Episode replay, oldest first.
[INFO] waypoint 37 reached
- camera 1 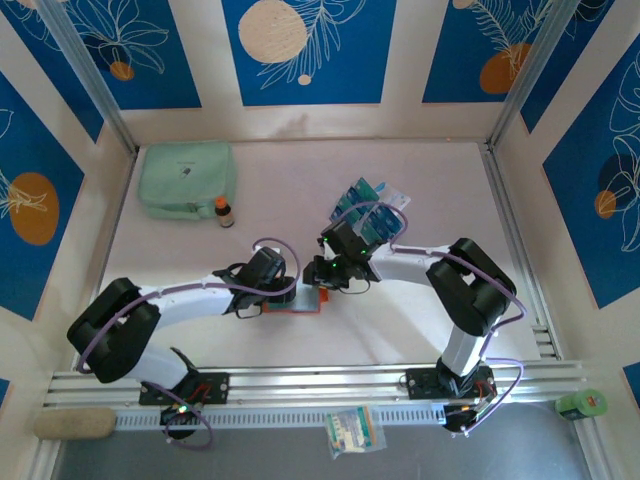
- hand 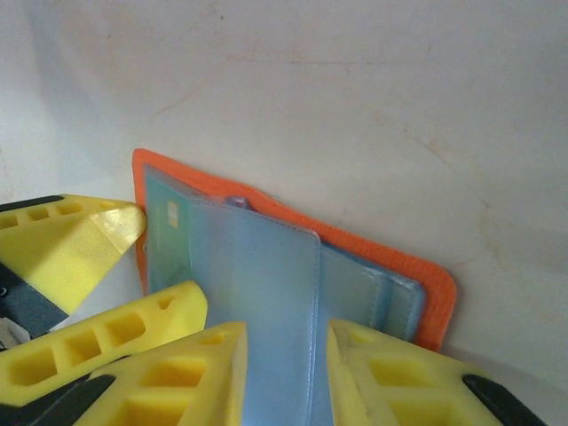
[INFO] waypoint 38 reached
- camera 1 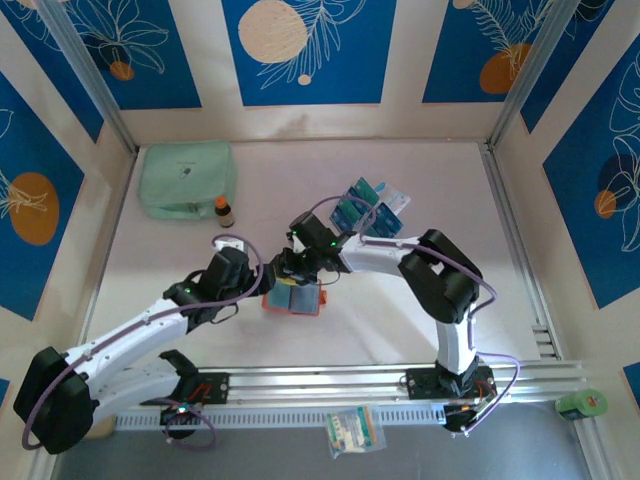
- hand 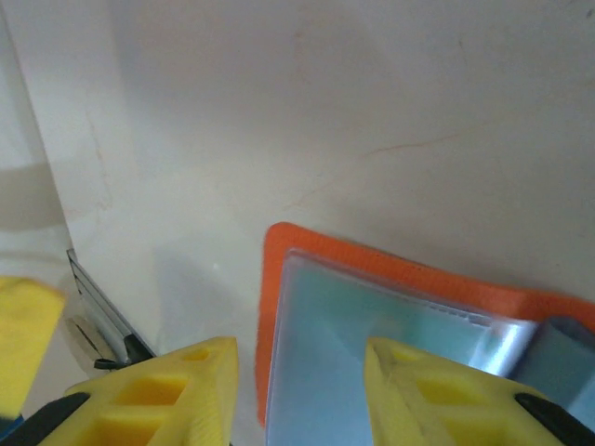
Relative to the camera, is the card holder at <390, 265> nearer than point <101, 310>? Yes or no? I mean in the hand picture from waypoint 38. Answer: Yes
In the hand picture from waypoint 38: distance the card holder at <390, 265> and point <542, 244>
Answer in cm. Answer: 4
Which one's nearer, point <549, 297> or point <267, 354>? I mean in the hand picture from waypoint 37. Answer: point <549, 297>
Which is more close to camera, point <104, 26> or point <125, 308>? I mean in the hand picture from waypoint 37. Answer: point <125, 308>
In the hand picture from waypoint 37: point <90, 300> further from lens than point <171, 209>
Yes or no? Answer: Yes
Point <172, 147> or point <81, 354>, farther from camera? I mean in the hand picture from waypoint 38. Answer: point <81, 354>
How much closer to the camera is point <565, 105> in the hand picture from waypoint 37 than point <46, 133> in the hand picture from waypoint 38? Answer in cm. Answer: 35
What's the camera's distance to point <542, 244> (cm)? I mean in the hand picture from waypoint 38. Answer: 8
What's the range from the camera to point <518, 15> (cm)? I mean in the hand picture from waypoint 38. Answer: 7
